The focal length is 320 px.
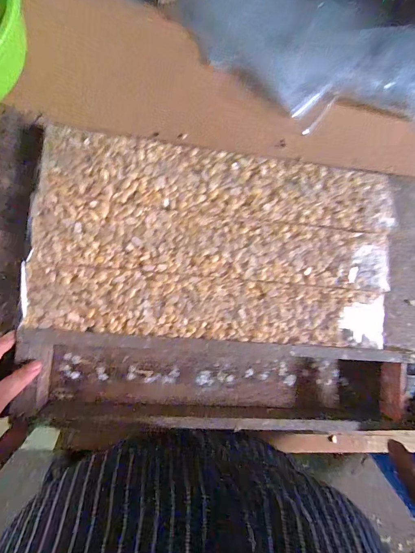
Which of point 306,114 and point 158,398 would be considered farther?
point 306,114

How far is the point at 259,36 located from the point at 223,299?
1.091ft

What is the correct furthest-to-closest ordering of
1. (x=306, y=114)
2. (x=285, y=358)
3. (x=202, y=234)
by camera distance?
(x=306, y=114) > (x=285, y=358) > (x=202, y=234)

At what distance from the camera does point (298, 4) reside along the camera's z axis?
396mm

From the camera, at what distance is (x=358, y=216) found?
0.350 metres

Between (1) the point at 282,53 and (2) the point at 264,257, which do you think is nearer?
(2) the point at 264,257

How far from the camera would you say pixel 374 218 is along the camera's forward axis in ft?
1.156

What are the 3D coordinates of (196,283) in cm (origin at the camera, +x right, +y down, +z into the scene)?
(-1.1, 0.7, 31.6)

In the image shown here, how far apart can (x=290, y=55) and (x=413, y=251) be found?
0.293 metres

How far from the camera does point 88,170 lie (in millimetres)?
296

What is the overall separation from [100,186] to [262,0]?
0.321 m

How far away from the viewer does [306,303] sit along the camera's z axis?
335mm

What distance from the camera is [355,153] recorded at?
439 millimetres

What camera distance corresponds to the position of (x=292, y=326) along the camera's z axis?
1.099 feet

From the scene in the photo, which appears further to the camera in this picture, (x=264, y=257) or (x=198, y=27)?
(x=198, y=27)

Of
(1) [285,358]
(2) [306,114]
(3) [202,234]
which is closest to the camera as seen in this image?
(3) [202,234]

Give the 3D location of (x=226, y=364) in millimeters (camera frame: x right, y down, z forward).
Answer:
(21, 99, 357)

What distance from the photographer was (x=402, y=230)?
0.400m

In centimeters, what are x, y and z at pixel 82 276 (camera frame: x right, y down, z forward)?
(-11.7, 0.0, 29.7)

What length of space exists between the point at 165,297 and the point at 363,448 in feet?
1.164

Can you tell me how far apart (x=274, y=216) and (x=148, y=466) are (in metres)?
0.297

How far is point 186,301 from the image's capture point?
1.027 feet

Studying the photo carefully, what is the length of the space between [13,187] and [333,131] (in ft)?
1.288
